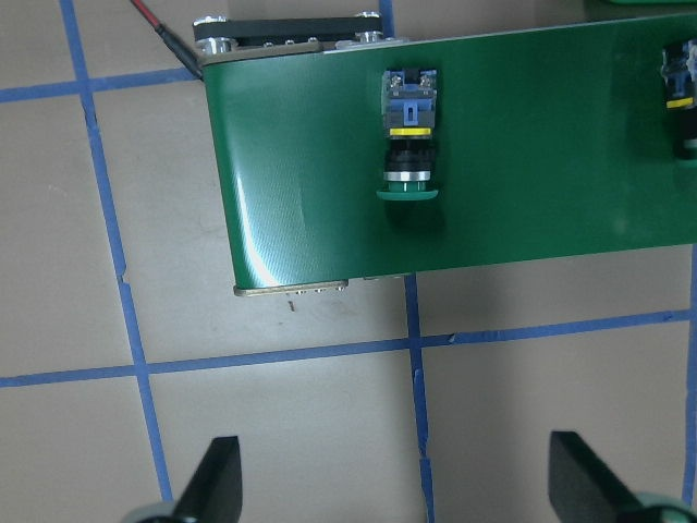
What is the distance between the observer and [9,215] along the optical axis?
1.358 ft

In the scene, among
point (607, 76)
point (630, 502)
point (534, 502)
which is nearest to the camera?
point (630, 502)

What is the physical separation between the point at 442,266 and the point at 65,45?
331mm

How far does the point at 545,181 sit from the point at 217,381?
0.31 m

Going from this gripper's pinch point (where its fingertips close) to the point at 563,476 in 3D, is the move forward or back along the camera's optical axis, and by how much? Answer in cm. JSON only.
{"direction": "back", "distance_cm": 2.5}

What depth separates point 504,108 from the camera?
32.7 centimetres

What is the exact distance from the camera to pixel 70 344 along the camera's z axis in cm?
43.8

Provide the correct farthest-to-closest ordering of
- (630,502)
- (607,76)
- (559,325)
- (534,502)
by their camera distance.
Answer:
(534,502), (559,325), (607,76), (630,502)

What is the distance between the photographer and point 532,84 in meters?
0.32

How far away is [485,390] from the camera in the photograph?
0.45 metres

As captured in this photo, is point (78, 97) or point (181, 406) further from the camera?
point (181, 406)

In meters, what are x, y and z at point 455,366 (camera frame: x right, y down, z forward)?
(0.091, 0.090, 0.441)

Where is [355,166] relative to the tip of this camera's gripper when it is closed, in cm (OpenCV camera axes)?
(-1.0, -12.2, 17.4)

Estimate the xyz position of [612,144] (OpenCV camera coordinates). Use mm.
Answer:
(172, -78, 332)

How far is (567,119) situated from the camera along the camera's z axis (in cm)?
32.9

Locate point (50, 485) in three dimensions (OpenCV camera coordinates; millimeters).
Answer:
(-281, 207, 469)

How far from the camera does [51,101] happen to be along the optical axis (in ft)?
1.29

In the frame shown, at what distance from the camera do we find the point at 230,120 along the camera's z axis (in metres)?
0.33

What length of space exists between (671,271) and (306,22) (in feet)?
1.15

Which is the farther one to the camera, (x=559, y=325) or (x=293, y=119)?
(x=559, y=325)

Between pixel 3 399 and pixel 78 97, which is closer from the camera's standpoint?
pixel 78 97

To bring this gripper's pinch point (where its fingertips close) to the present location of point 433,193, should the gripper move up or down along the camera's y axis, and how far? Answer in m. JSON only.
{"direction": "up", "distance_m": 0.103}

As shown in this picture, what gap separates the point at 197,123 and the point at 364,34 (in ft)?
0.48

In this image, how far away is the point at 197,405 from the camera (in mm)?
450

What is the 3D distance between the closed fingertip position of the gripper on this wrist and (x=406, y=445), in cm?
31.8

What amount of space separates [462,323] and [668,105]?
0.712ft

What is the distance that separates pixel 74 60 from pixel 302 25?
189 millimetres
